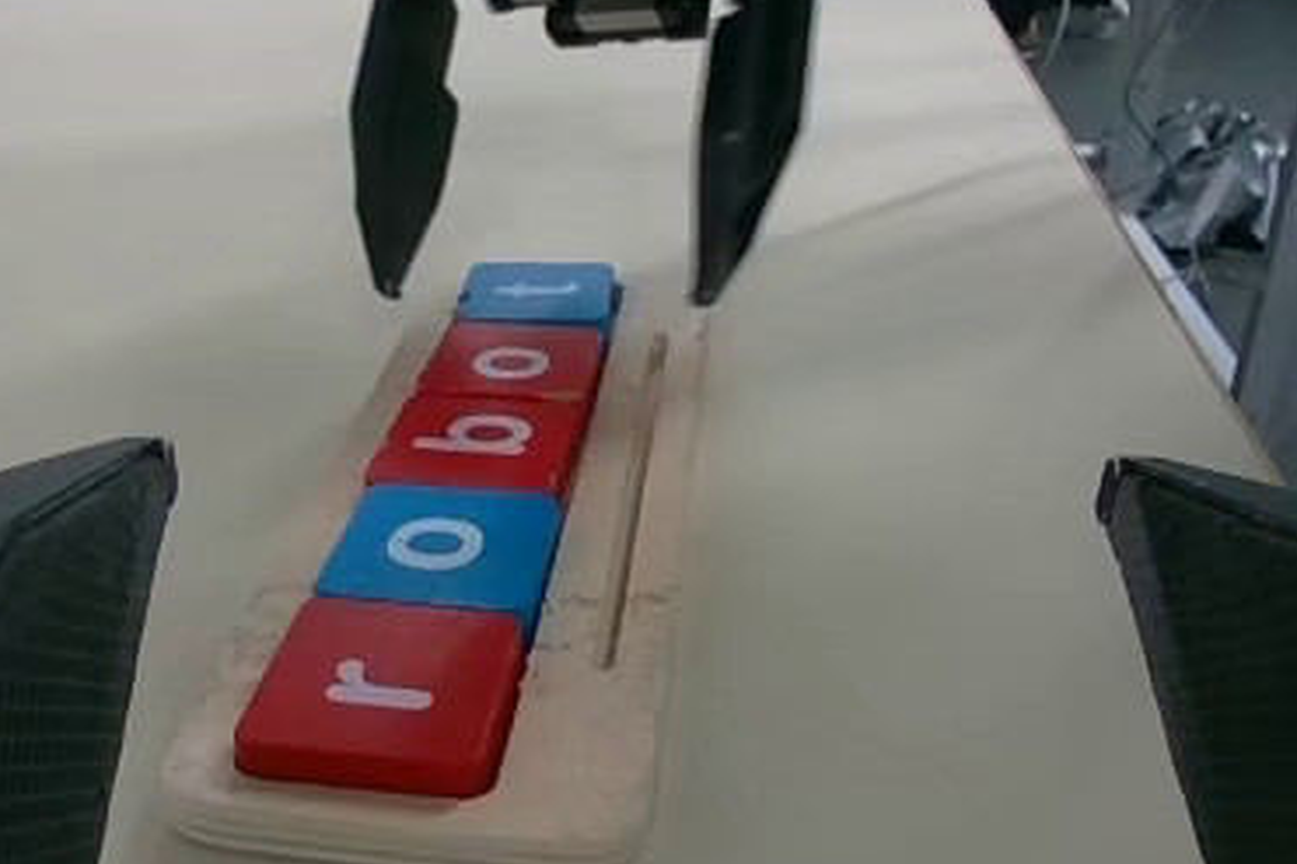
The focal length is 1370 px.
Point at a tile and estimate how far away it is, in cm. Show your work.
Location: (382, 697)
Opposite edges: (260, 687), (515, 709)
Size in the image = √((515 − 260)² + (709 − 687)²) = 256 px
Actual size ≈ 3.2 cm
Depth = focal length × actual size / size in the image = 1370 × 3.2 / 256 = 17.1 cm
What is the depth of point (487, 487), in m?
0.213
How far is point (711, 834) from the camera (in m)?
0.168
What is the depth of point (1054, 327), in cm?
29.0
